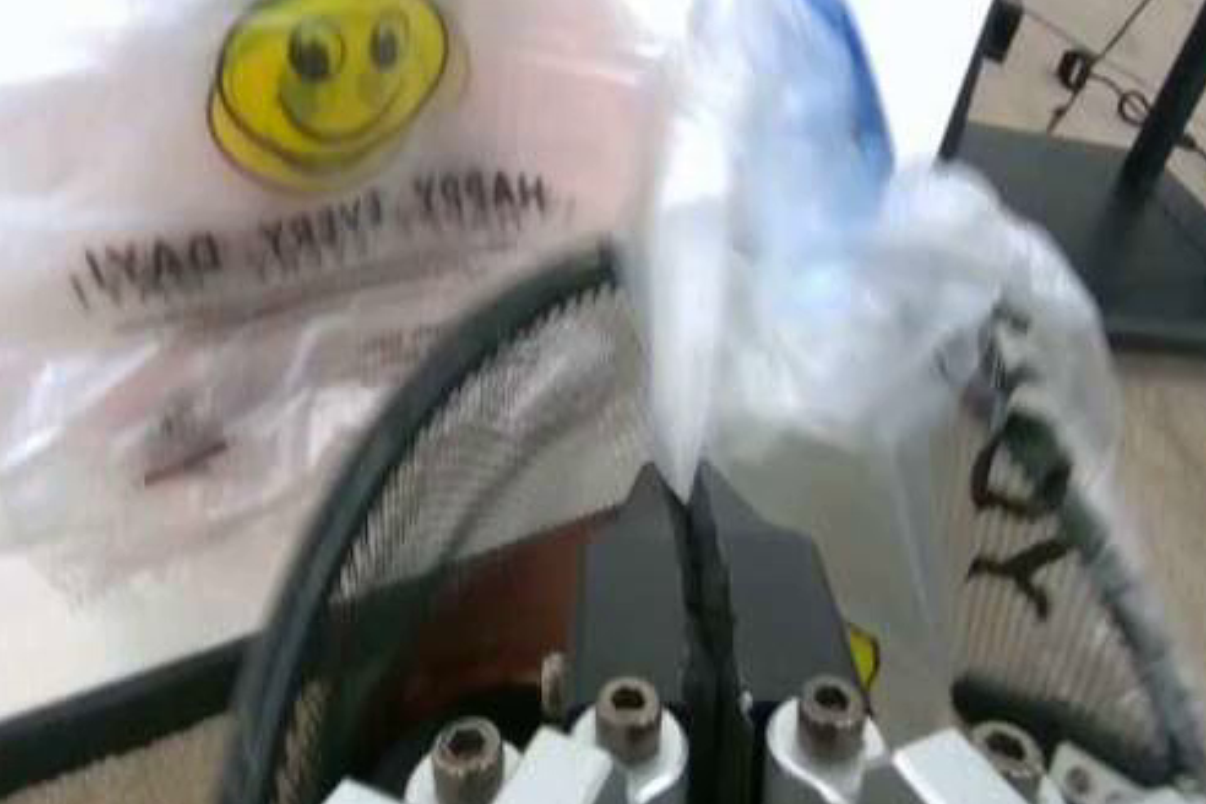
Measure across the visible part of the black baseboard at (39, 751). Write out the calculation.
True size: about 4.1 cm
Endpoints: (25, 713), (49, 777)
Size in pixels = sqrt((49 - 25)^2 + (777 - 713)^2) = 68 px
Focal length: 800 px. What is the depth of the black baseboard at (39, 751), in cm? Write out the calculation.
Distance = focal length * true size / size in pixels = 800 * 4.1 / 68 = 48.2 cm
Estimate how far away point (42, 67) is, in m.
0.285
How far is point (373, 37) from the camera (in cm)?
34.6
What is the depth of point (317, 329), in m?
0.400
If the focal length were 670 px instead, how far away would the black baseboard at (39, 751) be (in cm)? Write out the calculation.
Distance = focal length * true size / size in pixels = 670 * 4.1 / 68 = 40.4 cm
